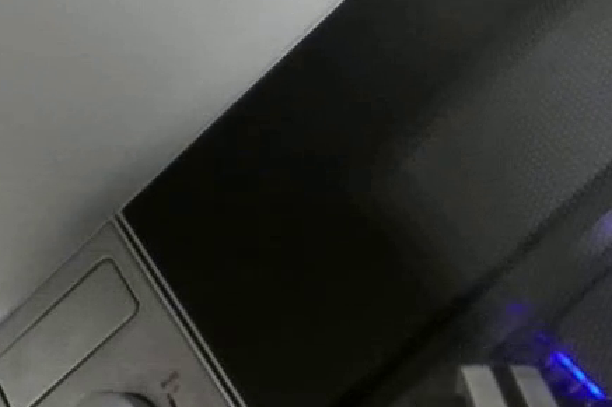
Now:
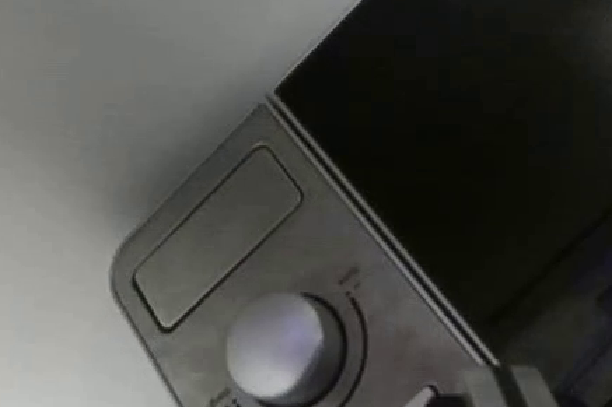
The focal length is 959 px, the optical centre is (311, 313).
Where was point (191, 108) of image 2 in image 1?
[48, 221]
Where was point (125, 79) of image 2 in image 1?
out of view
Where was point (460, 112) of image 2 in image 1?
[269, 243]
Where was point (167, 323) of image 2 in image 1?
out of view
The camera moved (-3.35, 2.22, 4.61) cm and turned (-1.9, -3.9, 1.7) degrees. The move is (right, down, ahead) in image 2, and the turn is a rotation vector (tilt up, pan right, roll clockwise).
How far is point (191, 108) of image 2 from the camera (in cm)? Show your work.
In image 1: (48, 221)
Lens distortion: small
Corrected for the turn = (48, 221) rotated by (1.9, 3.9, -1.7) degrees = (113, 197)
Parallax in y = 197 − 108 = 89 px
Pixels from centre = 197 − 313 = -116 px
Depth = (focal length × move down − pixels from centre × move ahead) ÷ parallax = (959 × 2.22 − (-116) × 4.61) ÷ 89 = (2128.98 − (-534.76)) ÷ 89 = 2663.74 ÷ 89 = 29.9 cm
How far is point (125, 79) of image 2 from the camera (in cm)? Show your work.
In image 1: out of view, so can't triangulate
Depth ≈ 27.5 cm
